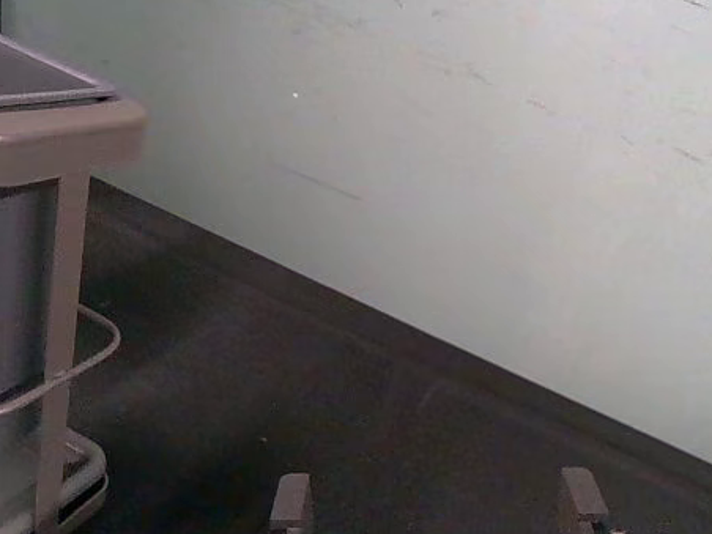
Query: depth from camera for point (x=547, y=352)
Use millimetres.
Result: 728
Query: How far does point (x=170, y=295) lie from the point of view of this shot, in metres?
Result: 0.386
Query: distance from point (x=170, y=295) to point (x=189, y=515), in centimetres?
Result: 15.6
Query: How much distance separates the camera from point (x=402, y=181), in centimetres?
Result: 71.9
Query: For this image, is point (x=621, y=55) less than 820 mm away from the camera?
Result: Yes
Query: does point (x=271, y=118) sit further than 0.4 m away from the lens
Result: Yes
